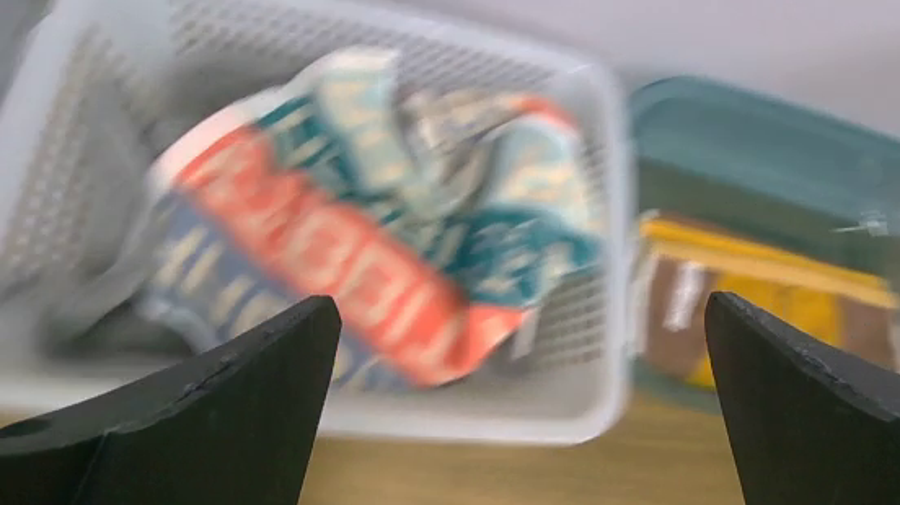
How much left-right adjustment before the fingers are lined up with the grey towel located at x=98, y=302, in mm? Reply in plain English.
Laterally, the grey towel located at x=98, y=302 lies away from the gripper tips by 244 millimeters to the left.
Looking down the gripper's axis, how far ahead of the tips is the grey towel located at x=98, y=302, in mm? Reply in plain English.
Depth-wise, along the approach, the grey towel located at x=98, y=302 lies in front of the fingers by 117 millimeters.
